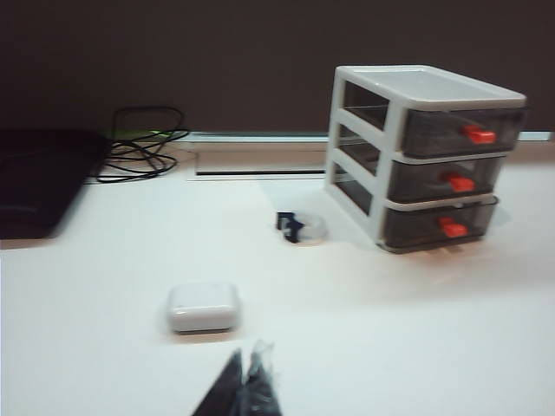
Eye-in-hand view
A grasp on the small white case requires a jaw opening of about 4 cm.
From the viewpoint of this photo, the small white case is 30 cm away.
The drawer at <461, 178> sits 39 cm from the camera.
Going straight from the small white case at <199, 305> to the drawer at <461, 178> covers 28 cm.
Along its longest axis, the small white case measures 5 cm.
